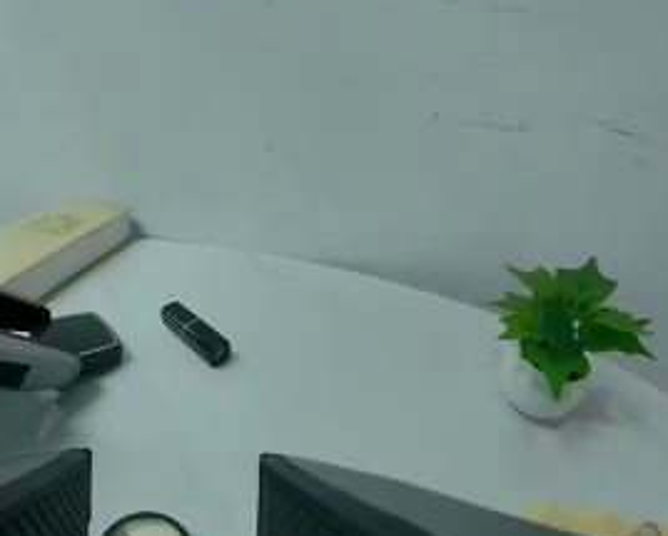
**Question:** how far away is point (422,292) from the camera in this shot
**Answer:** About 16.0 in from the camera.

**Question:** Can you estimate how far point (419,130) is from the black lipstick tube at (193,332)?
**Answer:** roughly 11.0 in

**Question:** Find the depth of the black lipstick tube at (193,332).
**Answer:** Its depth is about 11.0 in.

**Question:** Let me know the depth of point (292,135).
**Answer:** Close to 15.1 in.

